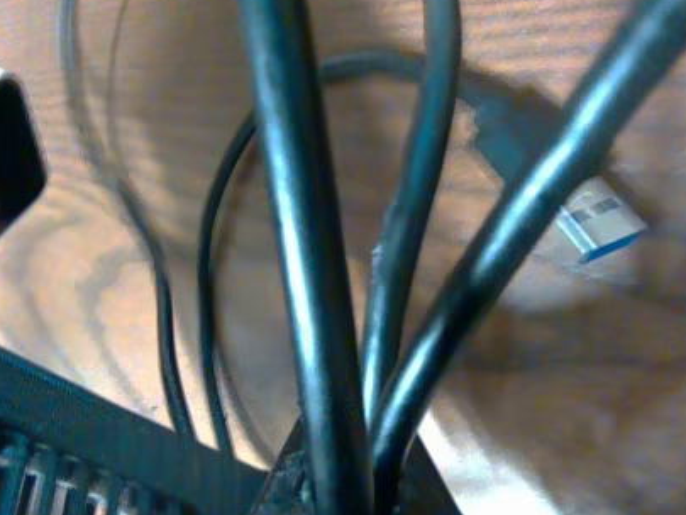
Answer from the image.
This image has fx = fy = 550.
Query: distance camera the spot at pixel [586, 480]
Result: approx. 9.8 centimetres
Query: Distance, the spot at pixel [385, 188] to the spot at pixel [586, 480]?
Result: approx. 7.3 centimetres
Query: Would you say the spot at pixel [405, 70] lies more than 20 centimetres from where the camera is?
Result: no
Query: Relative to the spot at pixel [385, 188], how far back does the spot at pixel [182, 41] sit?
Result: approx. 5.9 centimetres
Query: i need the depth for the spot at pixel [287, 190]
Result: approx. 5.9 centimetres
